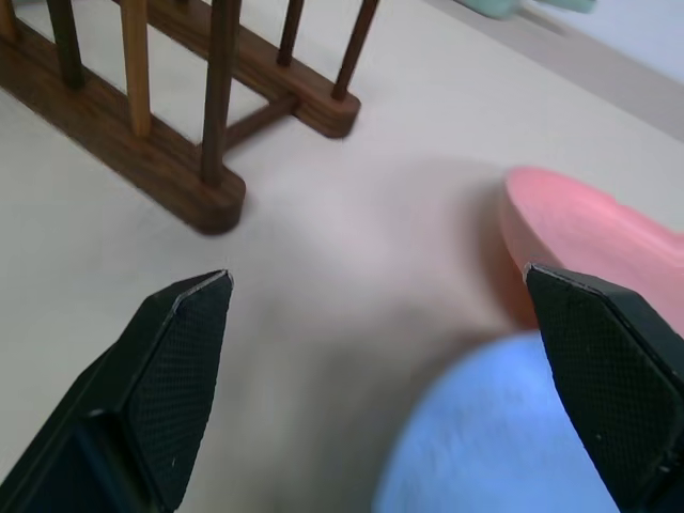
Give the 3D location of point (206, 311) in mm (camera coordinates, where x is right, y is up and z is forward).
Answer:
(-26, -11, 85)

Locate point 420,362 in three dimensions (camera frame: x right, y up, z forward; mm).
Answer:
(33, -42, 166)

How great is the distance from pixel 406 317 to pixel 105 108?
0.160m

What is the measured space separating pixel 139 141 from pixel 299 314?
0.333 feet

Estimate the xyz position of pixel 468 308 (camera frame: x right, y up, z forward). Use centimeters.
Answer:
(6.1, -2.4, 19.4)

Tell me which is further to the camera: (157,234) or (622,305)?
(157,234)

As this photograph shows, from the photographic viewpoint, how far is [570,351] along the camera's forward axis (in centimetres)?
8.3

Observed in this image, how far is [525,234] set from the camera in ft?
0.613

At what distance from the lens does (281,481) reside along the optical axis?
12.4 cm

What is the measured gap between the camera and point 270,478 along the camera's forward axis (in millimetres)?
123

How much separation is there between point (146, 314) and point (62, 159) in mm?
147

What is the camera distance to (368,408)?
0.147m

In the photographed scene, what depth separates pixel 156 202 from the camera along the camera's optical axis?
0.593 ft

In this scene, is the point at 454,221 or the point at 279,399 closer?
the point at 279,399

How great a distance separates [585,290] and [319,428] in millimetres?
94

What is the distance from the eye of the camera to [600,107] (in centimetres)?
41.1

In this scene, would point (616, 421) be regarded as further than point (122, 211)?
No

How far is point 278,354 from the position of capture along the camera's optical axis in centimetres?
15.0

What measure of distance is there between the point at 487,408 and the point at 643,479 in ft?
0.284

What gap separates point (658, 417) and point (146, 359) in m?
0.075

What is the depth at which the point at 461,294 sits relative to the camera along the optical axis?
0.198 m

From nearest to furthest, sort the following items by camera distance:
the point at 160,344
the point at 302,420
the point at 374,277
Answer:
the point at 160,344 → the point at 302,420 → the point at 374,277

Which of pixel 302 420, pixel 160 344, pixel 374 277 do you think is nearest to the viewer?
pixel 160 344
